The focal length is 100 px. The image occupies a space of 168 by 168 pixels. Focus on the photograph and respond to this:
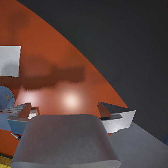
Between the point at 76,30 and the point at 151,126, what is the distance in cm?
229.2

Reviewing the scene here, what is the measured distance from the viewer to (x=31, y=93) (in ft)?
0.572

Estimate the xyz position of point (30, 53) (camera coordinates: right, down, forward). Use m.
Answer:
(-0.100, -0.059, 0.160)

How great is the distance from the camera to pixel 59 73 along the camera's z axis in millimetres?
187

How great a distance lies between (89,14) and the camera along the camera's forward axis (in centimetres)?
84.0

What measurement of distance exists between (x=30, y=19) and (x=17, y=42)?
55 mm

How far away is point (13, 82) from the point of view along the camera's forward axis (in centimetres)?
15.7

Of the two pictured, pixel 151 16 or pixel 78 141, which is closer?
pixel 78 141

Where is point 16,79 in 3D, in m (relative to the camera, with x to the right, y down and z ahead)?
(-0.130, -0.008, 0.159)

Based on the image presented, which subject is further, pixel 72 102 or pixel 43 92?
pixel 72 102

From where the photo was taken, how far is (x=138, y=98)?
1292 millimetres

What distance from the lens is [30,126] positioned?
63 mm

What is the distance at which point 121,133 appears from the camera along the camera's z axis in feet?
1.511

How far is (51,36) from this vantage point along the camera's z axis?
0.555ft

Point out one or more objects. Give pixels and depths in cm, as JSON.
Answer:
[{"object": "tile", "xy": [6, 61], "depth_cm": 14.2}]

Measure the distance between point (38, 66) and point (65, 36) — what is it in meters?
0.748

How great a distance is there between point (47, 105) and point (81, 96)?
0.247ft

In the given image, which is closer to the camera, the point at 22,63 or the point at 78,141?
the point at 78,141
